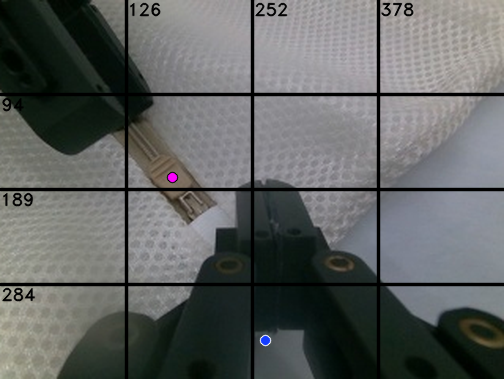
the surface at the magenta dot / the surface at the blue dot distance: 5 centimetres
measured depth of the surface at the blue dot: 9 centimetres
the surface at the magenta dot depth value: 10 centimetres
